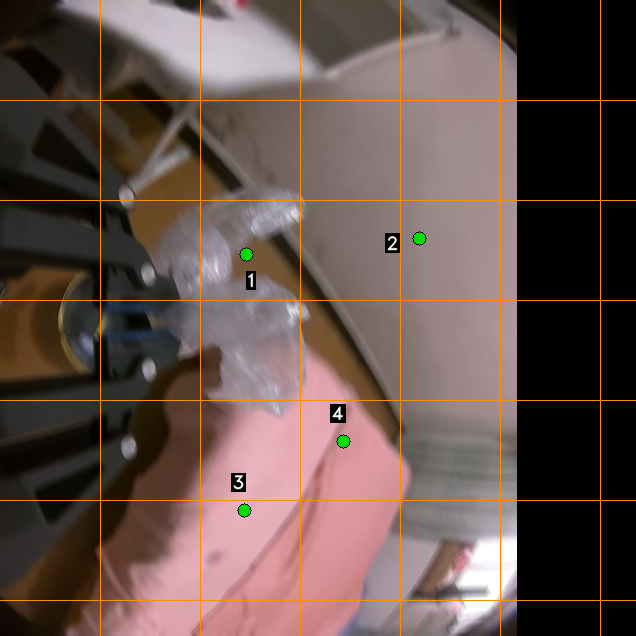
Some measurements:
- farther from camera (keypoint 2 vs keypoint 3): Keypoint 2.
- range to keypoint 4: 25.4 inches.
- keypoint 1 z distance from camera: 40.0 inches.
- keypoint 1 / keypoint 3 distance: 35.5 inches.
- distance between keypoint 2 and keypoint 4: 28.7 inches.
